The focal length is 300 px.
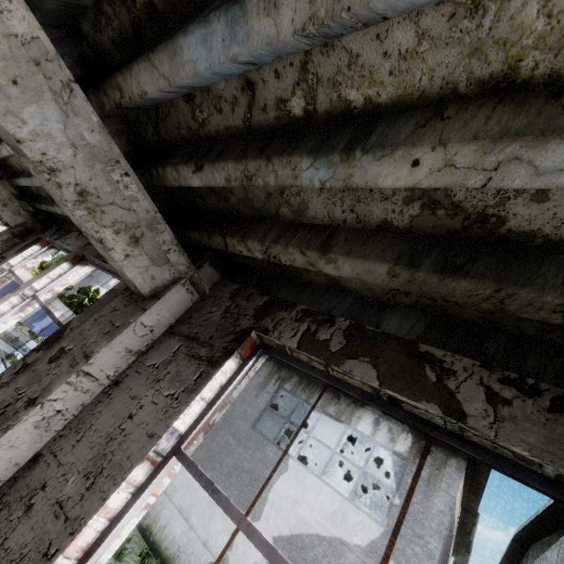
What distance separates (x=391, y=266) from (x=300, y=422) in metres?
24.3

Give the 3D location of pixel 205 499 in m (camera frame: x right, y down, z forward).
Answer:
(-2.74, 7.80, 10.80)

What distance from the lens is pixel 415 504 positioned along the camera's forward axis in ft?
29.2

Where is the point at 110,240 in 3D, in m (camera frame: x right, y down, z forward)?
(-1.18, -0.29, 2.02)

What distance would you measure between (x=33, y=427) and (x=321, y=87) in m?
2.44

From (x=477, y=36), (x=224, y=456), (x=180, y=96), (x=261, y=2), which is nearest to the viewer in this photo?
(x=477, y=36)

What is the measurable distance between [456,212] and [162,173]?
5.88 ft

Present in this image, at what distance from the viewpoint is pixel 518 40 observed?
77 cm

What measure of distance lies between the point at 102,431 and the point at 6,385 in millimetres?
888

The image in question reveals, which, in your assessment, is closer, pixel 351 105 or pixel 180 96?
pixel 351 105

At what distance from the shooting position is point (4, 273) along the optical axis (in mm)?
5232

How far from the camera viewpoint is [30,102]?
154 centimetres

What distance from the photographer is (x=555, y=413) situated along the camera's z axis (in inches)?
46.6

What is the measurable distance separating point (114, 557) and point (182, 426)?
10.0m

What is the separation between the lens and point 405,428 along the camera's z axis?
10.5 meters

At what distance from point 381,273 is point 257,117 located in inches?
37.9

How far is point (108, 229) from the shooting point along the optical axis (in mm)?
1983

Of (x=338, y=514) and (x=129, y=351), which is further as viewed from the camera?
(x=338, y=514)

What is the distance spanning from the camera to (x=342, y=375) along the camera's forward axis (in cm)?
167

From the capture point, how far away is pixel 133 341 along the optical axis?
2.17 m

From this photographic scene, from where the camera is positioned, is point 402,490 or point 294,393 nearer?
point 402,490

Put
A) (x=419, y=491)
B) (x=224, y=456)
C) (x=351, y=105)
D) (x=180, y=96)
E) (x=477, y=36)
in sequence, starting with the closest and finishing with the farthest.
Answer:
(x=477, y=36), (x=351, y=105), (x=180, y=96), (x=419, y=491), (x=224, y=456)

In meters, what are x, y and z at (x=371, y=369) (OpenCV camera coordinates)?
(0.46, 0.45, 1.56)
